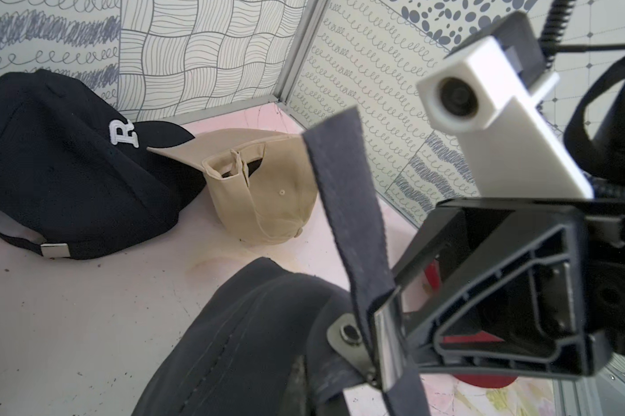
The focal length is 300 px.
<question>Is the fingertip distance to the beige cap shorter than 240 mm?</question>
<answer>No.</answer>
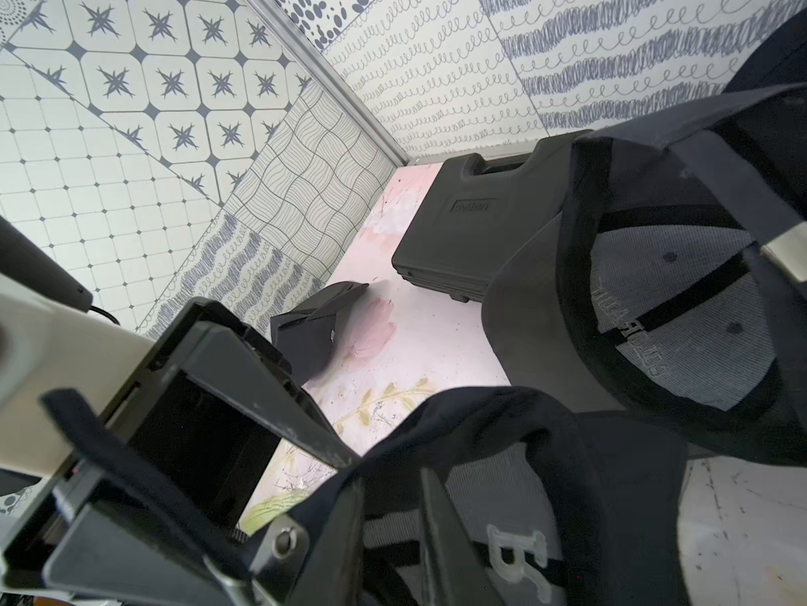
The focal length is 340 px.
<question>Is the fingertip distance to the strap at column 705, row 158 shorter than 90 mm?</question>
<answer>No.</answer>
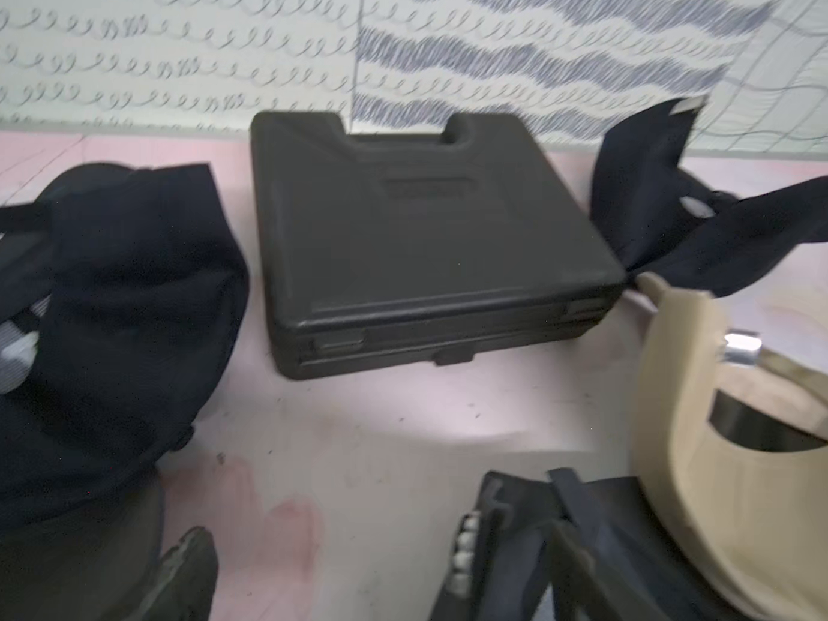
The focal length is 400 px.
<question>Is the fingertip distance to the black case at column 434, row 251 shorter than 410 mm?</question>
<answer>Yes.</answer>
